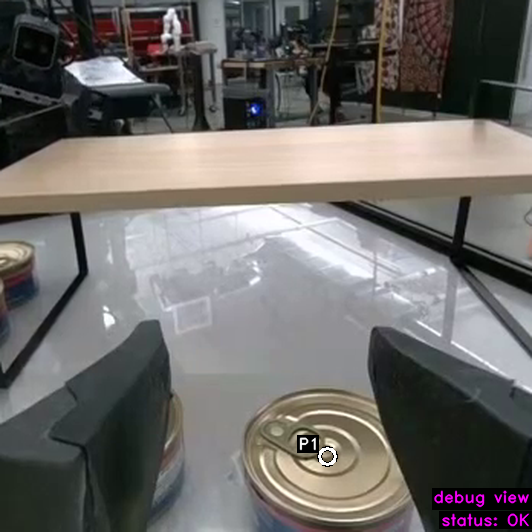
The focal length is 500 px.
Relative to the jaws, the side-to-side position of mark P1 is 3.7 cm right.
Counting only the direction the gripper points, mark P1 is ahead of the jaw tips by 9.5 cm.
